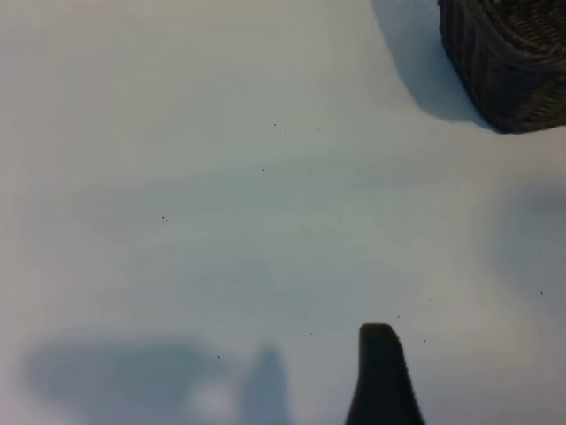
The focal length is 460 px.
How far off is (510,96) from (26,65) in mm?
412

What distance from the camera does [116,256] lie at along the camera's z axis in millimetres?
338

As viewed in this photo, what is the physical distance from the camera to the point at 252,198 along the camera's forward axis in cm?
36.0

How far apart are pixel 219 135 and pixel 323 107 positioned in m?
0.09

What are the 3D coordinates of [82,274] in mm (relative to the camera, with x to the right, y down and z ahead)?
(-148, 53, 331)

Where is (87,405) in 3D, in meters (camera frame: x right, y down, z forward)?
(-0.129, 0.131, 0.295)

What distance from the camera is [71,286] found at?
32.7 centimetres

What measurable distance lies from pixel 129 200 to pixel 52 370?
12.8cm

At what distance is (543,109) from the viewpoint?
1.166 ft

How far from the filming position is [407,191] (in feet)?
1.20

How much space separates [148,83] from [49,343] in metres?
0.23

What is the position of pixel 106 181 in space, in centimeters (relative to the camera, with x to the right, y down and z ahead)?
(-14.5, -1.5, 36.5)

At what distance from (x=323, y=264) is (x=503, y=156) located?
0.18 m

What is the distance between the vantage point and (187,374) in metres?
0.30

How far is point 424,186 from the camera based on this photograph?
367mm

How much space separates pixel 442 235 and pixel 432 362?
94 millimetres

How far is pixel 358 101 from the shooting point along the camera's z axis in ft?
1.33

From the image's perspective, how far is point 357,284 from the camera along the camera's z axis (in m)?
0.33
